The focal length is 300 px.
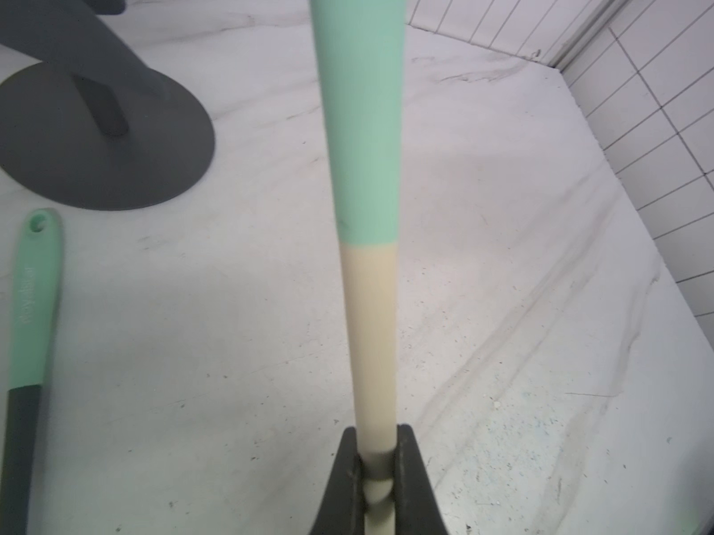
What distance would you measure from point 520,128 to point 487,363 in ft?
1.199

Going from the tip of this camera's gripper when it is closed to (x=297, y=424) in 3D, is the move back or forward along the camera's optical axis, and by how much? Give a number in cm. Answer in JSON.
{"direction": "forward", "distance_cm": 11.8}

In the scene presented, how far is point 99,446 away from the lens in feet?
0.583

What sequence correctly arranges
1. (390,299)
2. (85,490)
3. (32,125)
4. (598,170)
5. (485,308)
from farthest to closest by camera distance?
(598,170)
(485,308)
(32,125)
(85,490)
(390,299)

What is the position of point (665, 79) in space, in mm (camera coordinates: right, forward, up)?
(522, 472, 300)

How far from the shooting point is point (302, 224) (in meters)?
0.269

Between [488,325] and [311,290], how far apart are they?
7.16 inches

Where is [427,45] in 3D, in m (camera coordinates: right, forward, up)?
(0.107, 0.446, 0.312)

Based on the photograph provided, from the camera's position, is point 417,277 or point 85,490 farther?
point 417,277

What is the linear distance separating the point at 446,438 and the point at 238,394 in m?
0.166

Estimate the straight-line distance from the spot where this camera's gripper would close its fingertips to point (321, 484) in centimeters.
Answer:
14.3

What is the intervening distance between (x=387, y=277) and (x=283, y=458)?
193 millimetres

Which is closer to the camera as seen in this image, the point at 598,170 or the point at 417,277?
the point at 417,277

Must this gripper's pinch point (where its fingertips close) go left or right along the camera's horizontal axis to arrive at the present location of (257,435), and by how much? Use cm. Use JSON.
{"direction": "left", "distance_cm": 7.2}

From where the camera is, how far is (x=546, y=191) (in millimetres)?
421

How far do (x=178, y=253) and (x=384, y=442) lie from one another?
0.685ft

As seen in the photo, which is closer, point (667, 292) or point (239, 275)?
point (239, 275)

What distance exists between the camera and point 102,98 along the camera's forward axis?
0.240 meters

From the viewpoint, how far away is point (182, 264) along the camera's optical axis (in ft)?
0.738

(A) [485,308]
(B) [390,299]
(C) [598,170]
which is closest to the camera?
(B) [390,299]

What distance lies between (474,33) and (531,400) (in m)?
0.564

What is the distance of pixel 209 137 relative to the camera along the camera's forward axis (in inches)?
10.46

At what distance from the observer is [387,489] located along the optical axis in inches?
3.16

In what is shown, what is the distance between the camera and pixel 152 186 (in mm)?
236

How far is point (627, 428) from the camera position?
311 mm

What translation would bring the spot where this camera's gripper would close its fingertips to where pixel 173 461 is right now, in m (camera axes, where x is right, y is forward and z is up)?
(-0.114, 0.090, -0.056)

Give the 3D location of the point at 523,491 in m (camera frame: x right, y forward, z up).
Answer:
(0.144, 0.248, -0.180)
